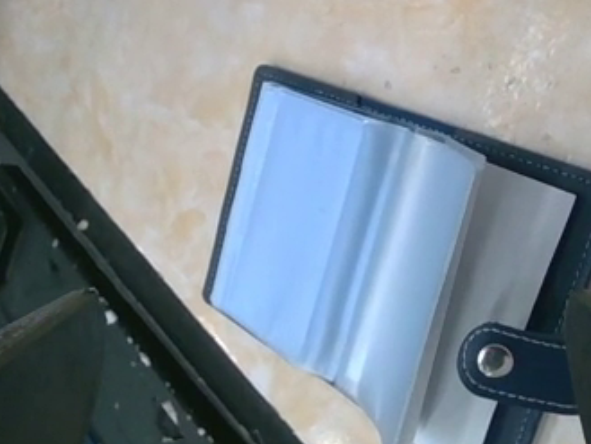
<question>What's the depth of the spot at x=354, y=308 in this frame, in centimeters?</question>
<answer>27.1 centimeters</answer>
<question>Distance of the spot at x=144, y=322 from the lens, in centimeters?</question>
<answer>38.4 centimeters</answer>
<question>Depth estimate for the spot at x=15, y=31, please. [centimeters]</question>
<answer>46.9 centimeters</answer>
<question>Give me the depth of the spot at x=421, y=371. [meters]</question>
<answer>0.234 meters</answer>
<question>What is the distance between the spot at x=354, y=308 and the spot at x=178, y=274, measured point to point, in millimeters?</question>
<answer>113 millimeters</answer>
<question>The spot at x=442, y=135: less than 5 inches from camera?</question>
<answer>no</answer>
